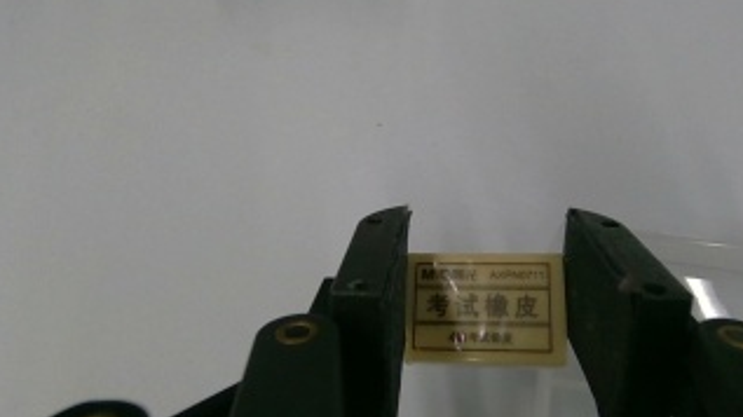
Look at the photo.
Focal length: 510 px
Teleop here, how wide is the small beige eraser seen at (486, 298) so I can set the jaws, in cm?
1.8 cm.

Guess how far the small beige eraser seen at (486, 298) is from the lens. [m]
0.085 m.

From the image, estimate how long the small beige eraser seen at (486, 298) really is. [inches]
1.0 in.

